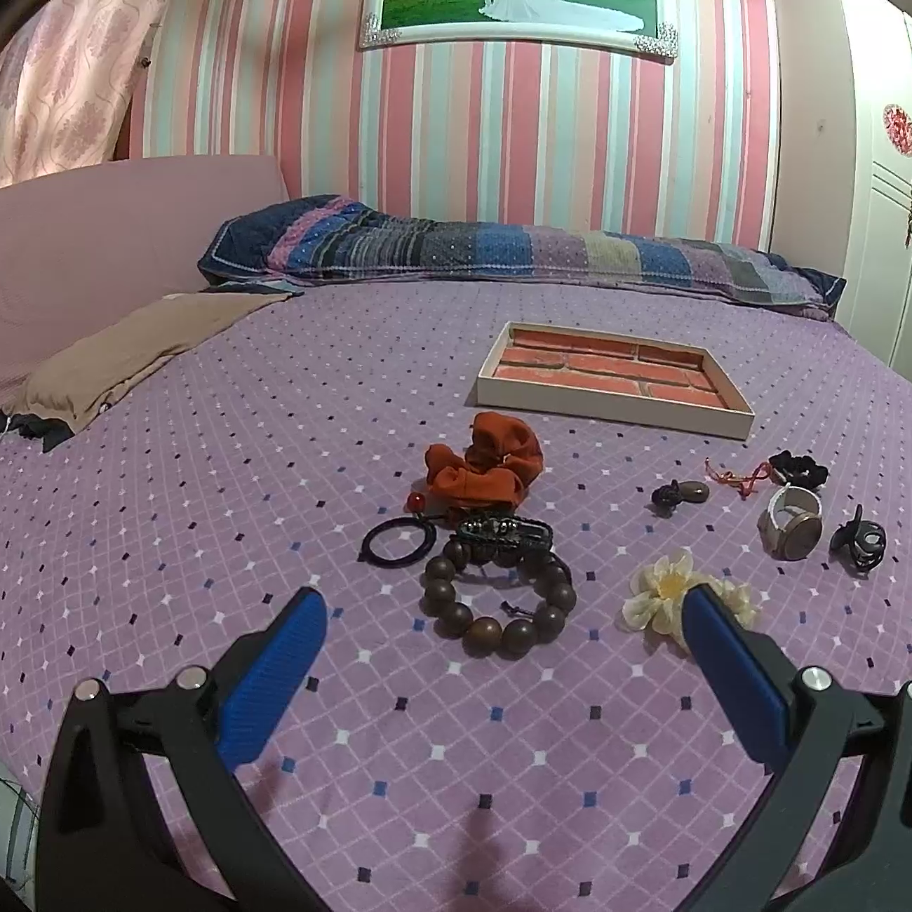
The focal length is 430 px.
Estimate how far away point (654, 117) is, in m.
1.316
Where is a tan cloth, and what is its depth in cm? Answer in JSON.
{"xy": [182, 321], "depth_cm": 75.7}
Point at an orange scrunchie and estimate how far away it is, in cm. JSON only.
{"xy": [501, 460], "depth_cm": 33.8}
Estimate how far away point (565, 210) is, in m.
1.598
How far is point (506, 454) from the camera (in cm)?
33.8
